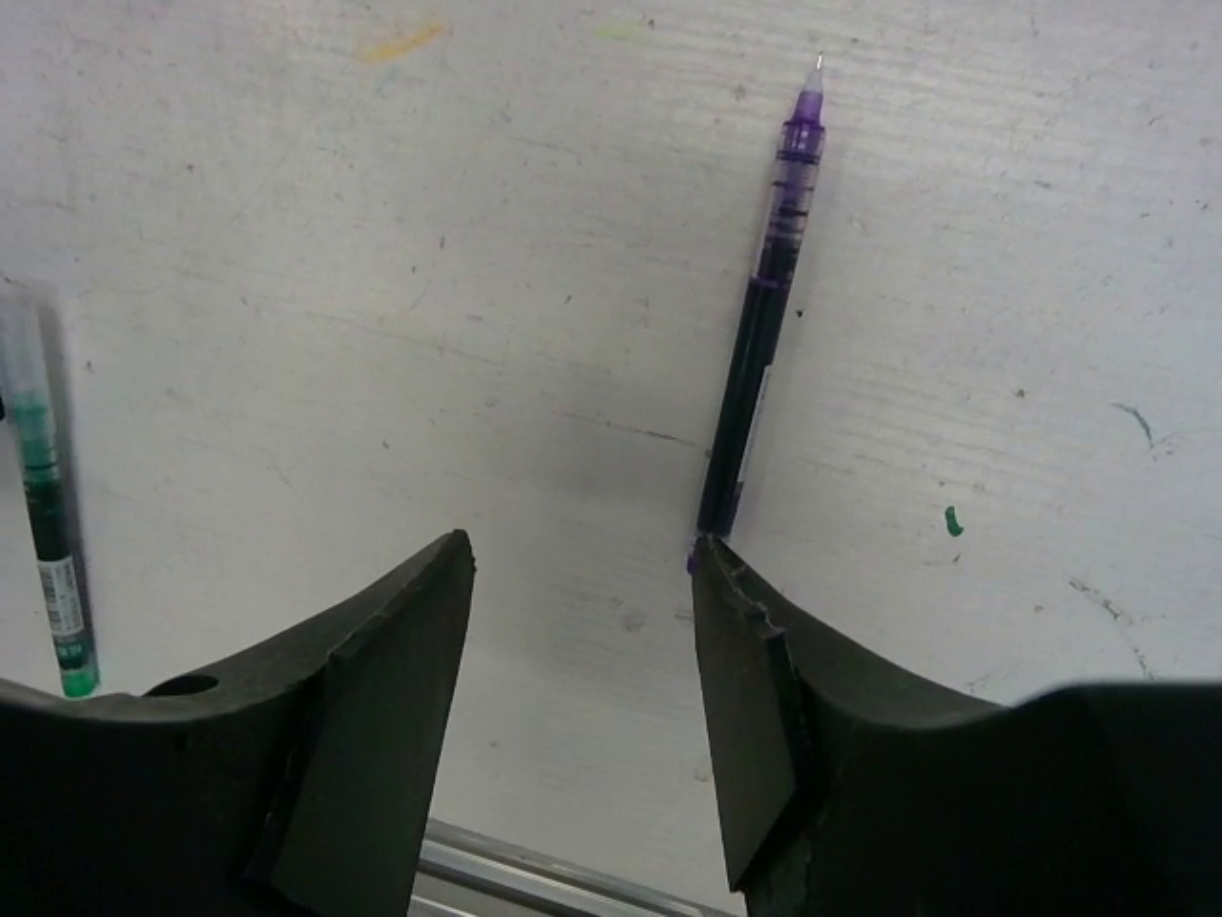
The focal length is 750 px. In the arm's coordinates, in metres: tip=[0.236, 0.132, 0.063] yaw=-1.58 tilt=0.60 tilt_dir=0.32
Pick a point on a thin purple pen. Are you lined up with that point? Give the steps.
Thin purple pen: pixel (760, 325)
Going straight down, the gripper lands at: (629, 471)
Error right in the image ≈ 0.031 m
Error up in the image ≈ 0.040 m
Image right, in the arm's axes = (cos(yaw), sin(yaw)) = (cos(-1.58), sin(-1.58)) = (-0.009, -1.000)
Image up, in the arm's axes = (-sin(yaw), cos(yaw)) = (1.000, -0.009)
Move = error right · image right + error up · image up = 0.031 · (-0.009, -1.000) + 0.040 · (1.000, -0.009) = (0.040, -0.031) m
Goal = tip + move = (0.236, 0.132) + (0.040, -0.031) = (0.276, 0.101) m
Length of the move = √(0.040² + (-0.031)²) = 0.051 m
Lined up (within 0.02 m)? 0.051 ≥ 0.02, so no
